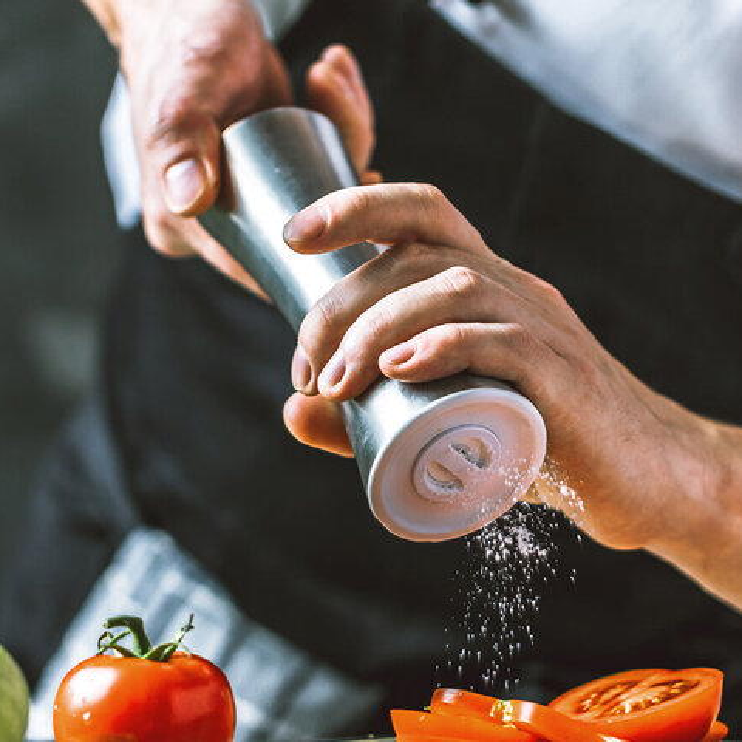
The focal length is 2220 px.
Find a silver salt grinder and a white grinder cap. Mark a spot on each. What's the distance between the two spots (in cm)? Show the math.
Silver salt grinder: at (393, 419), depth ≈ 65.2 cm
White grinder cap: at (458, 464), depth ≈ 66.4 cm
Gap across the image ≈ 2.3 cm
Depth gap = 66.4 − 65.2 = 1.2 cm
Straight-line distance = √(gap across the image² + depth gap²) = √(2.3² + 1.2²) = 2.6 cm
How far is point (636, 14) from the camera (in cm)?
90.0
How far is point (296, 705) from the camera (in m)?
0.997
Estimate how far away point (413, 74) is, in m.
0.960
